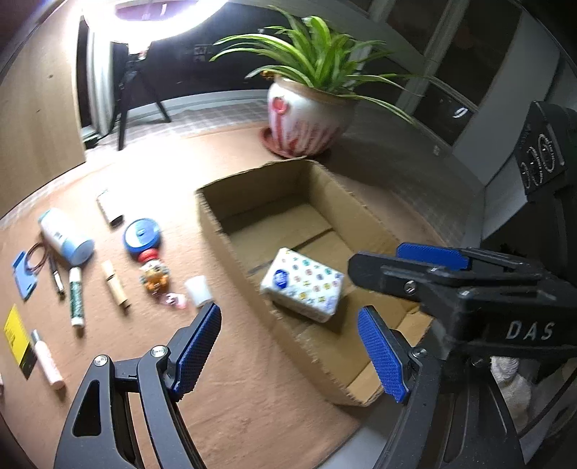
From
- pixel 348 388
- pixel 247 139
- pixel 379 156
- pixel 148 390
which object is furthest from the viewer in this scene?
pixel 379 156

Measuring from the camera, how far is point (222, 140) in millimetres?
384

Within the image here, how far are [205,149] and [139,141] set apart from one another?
15.7 cm

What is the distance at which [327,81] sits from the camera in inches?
11.20

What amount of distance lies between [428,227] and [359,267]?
390 millimetres

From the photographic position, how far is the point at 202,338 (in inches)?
3.43

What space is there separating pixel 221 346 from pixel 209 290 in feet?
0.192

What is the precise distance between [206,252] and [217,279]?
0.121 ft

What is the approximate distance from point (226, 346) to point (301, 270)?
0.107 metres

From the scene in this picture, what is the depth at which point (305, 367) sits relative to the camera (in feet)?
0.554

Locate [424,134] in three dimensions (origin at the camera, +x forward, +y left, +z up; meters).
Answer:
(1.012, -0.797, 0.659)

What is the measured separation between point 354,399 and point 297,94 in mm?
378

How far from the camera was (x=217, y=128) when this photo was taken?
41.1 cm

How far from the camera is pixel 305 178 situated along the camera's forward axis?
310 mm

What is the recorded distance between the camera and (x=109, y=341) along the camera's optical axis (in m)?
0.153

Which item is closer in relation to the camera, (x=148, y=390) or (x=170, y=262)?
(x=148, y=390)

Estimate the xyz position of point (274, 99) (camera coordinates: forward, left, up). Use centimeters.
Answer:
(30.5, 2.5, 23.9)

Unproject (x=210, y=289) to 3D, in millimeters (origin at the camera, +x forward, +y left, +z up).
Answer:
(220, 84, -46)

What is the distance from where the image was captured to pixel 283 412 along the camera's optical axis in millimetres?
166

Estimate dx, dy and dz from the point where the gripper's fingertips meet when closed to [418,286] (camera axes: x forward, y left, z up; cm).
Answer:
(-5.3, -5.2, 1.8)

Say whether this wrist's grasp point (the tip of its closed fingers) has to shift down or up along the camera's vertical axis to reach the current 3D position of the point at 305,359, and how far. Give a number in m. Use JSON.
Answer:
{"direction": "down", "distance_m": 0.054}

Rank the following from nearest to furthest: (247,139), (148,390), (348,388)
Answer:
(148,390) → (348,388) → (247,139)

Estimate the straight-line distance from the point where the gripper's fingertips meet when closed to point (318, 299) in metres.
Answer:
0.084

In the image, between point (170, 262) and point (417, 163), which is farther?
point (417, 163)

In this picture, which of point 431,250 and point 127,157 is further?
point 127,157

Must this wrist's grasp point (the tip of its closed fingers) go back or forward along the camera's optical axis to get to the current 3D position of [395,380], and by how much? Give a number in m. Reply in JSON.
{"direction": "back", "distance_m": 0.066}

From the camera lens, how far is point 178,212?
0.867 ft
